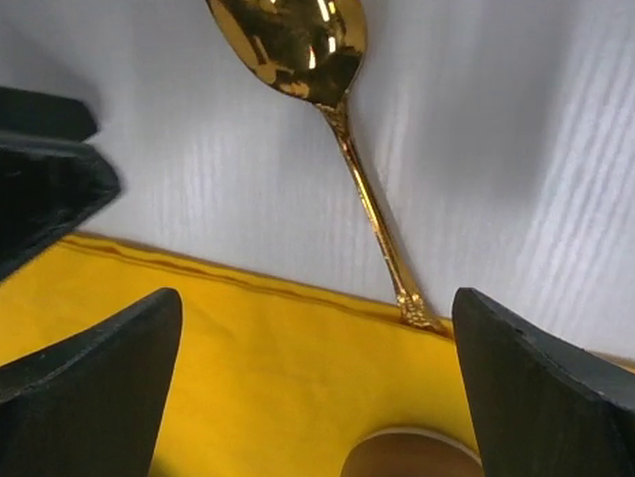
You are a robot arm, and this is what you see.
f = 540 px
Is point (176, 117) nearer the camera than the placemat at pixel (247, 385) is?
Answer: yes
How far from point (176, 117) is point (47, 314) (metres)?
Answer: 0.132 m
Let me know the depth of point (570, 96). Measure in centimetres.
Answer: 15.3 cm
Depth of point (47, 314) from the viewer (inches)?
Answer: 10.3 in
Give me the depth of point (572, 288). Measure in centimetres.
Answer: 18.1 cm
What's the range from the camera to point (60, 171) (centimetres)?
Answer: 11.5 cm
